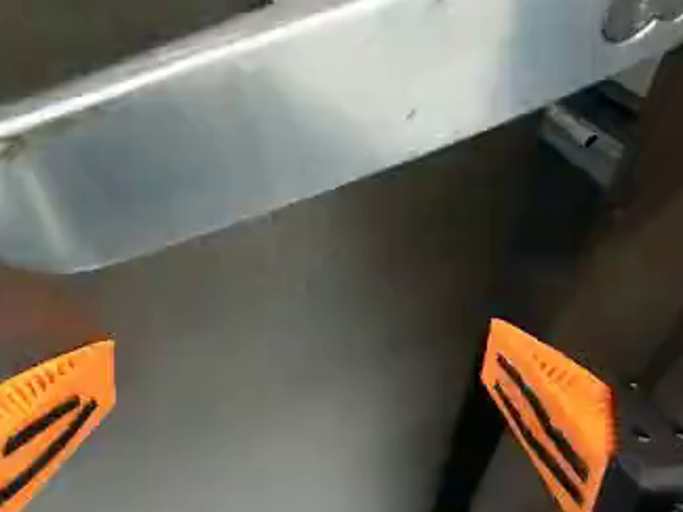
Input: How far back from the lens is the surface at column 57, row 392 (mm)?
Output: 150
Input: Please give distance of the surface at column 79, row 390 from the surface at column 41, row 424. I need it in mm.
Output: 20
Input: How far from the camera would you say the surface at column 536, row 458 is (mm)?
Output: 158
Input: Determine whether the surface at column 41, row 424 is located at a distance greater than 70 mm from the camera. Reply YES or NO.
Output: YES
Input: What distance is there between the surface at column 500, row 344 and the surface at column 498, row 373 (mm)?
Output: 11
